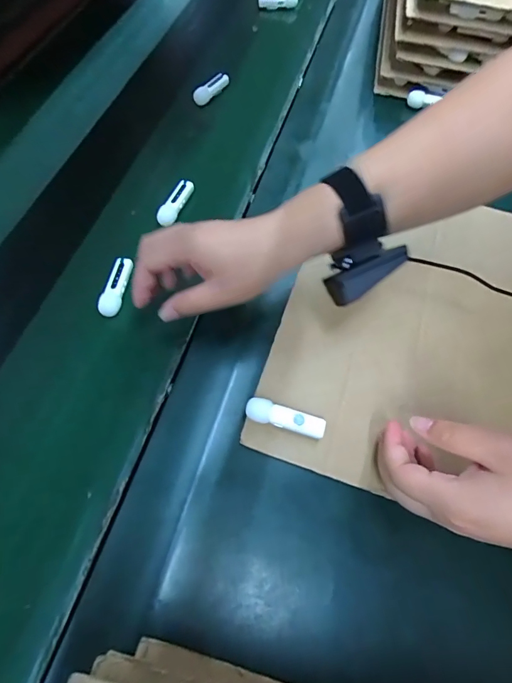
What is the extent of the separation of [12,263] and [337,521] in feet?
1.390

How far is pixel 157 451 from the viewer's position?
315 millimetres

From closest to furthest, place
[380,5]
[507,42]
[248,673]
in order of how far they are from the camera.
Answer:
[248,673] < [507,42] < [380,5]

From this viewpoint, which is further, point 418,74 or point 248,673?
point 418,74

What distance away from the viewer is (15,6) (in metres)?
0.512

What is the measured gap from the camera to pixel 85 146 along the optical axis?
49.6 centimetres

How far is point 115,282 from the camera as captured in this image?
0.377 meters

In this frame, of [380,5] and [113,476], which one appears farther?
[380,5]

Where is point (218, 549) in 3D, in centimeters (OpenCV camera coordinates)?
(-2.8, 15.5, 28.3)

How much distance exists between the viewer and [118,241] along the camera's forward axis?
1.374 feet

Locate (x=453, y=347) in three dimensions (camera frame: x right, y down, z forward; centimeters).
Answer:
(19.4, 0.6, 37.2)

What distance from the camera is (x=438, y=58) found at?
49.2 cm

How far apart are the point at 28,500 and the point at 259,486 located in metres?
0.187

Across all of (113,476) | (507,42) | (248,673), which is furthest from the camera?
(507,42)

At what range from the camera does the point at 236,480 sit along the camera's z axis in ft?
0.998

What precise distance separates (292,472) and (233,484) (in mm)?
49

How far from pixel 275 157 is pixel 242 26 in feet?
1.279

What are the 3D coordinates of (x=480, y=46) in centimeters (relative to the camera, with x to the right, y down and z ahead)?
(28.3, -37.2, 48.0)

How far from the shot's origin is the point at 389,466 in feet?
0.870

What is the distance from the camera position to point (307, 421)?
310mm

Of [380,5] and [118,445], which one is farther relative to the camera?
[380,5]

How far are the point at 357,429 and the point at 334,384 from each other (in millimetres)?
44

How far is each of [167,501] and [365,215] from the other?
0.858ft
